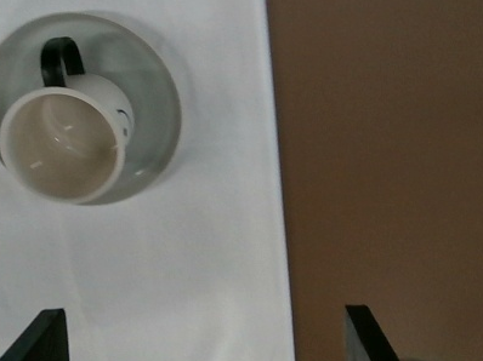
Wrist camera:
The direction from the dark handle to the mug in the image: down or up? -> down
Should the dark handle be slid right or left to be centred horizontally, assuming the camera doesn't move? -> right
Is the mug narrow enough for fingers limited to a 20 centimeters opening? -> yes
